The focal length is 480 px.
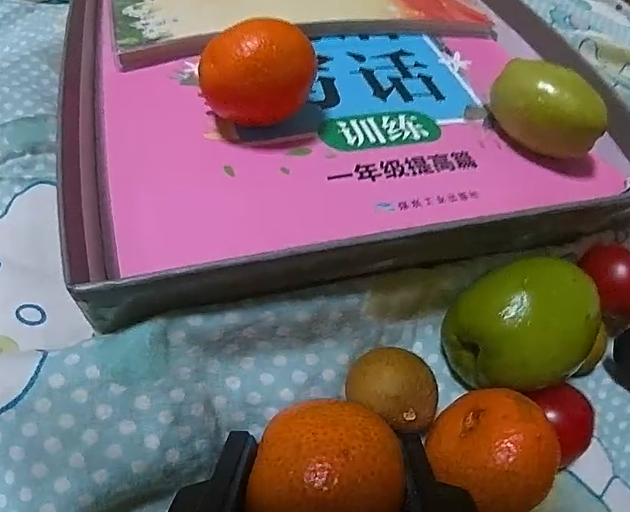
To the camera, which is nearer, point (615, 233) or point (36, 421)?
point (36, 421)

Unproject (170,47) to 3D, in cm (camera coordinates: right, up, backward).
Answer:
(-6.3, 9.4, -19.1)

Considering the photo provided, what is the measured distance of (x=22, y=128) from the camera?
15.6 centimetres

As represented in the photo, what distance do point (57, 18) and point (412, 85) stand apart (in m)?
0.192

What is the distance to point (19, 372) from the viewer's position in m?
0.095

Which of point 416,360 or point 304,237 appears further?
point 304,237

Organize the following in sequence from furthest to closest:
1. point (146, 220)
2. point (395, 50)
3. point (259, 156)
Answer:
point (395, 50)
point (259, 156)
point (146, 220)

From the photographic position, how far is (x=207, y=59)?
15.1cm

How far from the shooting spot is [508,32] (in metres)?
0.239

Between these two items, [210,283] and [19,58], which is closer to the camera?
[210,283]

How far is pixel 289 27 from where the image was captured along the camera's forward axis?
6.18 inches

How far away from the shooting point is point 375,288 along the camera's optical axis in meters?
0.133

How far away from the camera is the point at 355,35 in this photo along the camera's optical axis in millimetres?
224

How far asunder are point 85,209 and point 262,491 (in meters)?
0.094

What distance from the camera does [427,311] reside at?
5.52 inches

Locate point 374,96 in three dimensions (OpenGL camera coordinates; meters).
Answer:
(0.025, 0.069, -0.196)

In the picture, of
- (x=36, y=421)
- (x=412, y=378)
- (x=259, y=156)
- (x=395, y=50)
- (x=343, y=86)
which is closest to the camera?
(x=36, y=421)

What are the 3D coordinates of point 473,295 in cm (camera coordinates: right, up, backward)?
(4.5, -1.0, -13.0)

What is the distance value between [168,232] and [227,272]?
0.044 meters

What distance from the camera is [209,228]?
147 mm

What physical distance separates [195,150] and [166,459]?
4.24 inches

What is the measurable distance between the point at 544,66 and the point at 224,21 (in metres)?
0.143
